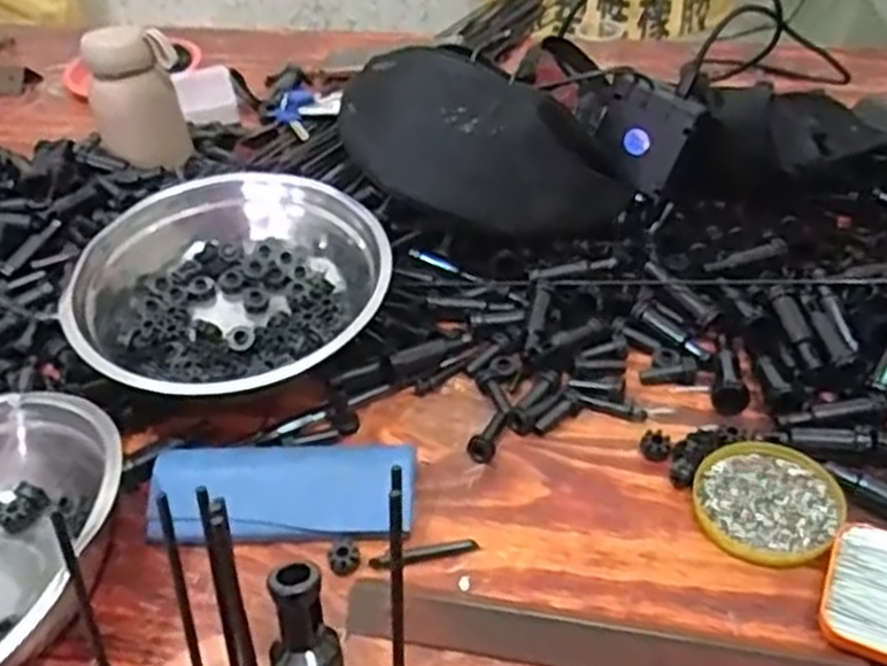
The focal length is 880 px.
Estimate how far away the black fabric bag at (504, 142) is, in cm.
68.1
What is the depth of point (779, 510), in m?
0.519
